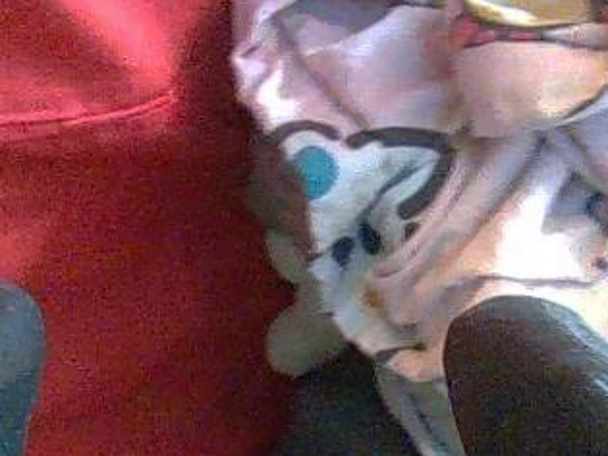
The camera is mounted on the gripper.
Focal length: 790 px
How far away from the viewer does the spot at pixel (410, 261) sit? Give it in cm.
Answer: 40.1 cm.
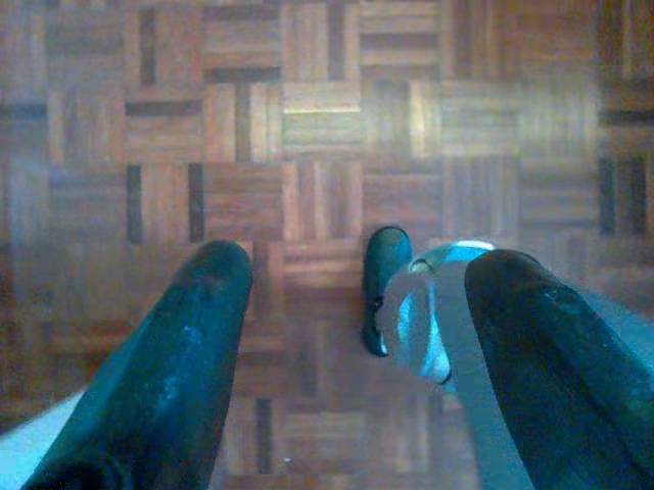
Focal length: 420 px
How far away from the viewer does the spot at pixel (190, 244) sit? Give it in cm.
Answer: 67.9 cm.
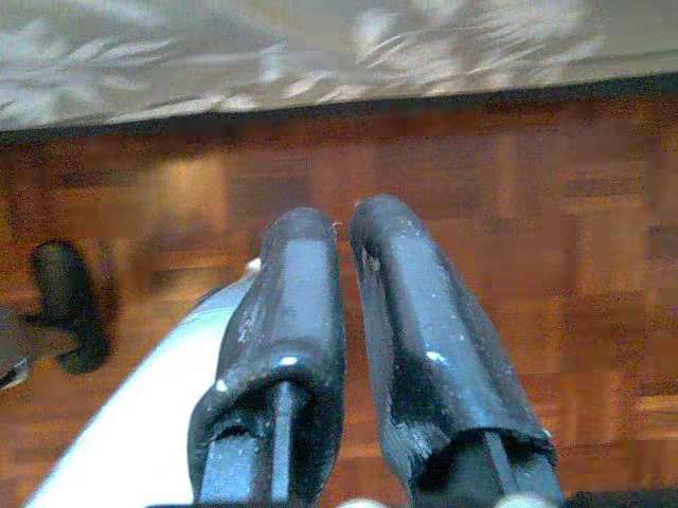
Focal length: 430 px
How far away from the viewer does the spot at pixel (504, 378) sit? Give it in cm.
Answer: 6.0 cm.
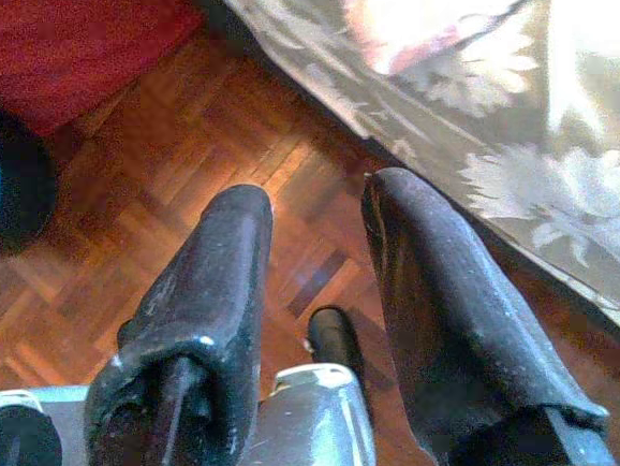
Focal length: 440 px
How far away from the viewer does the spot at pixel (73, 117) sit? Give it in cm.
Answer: 70.4 cm.
